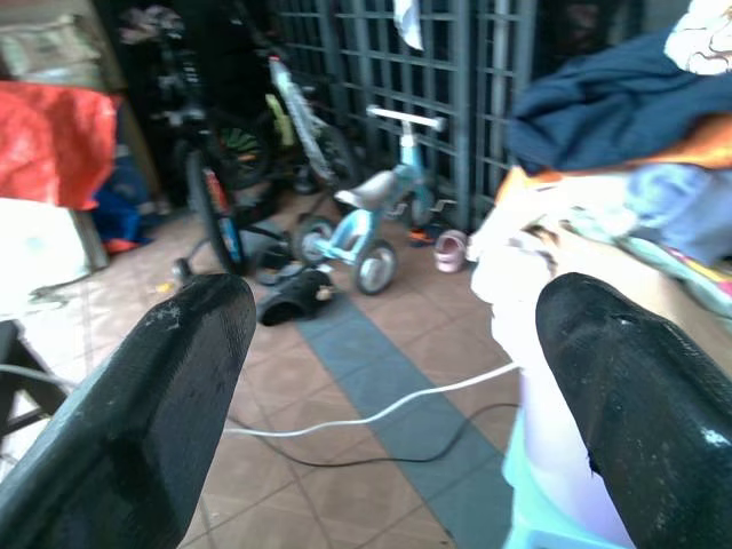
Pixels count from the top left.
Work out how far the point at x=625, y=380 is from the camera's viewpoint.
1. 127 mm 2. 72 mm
2. 72 mm
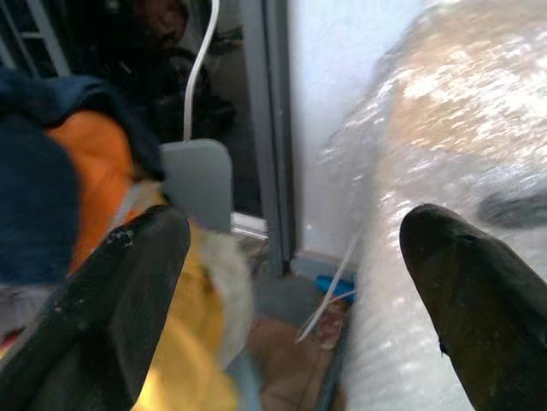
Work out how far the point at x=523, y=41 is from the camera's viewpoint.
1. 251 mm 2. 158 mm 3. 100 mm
2. 158 mm
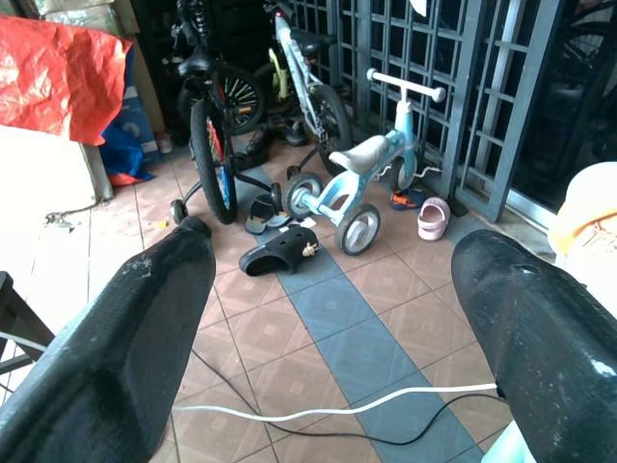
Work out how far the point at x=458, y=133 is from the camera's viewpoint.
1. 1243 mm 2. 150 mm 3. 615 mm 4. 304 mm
1. 1243 mm
